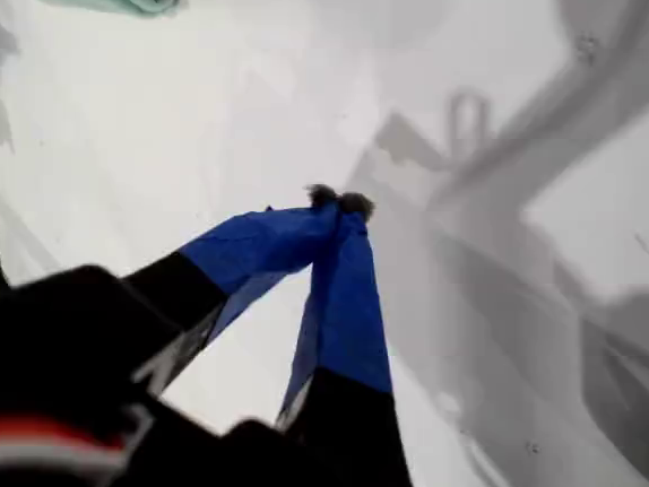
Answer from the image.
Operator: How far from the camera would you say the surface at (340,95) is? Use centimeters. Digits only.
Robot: 18.7
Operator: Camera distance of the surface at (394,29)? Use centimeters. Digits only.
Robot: 16.7
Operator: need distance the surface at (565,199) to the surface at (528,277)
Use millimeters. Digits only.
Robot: 24
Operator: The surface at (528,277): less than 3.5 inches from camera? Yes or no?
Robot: no
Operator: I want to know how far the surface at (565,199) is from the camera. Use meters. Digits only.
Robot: 0.140
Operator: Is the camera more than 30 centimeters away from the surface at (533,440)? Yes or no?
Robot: no
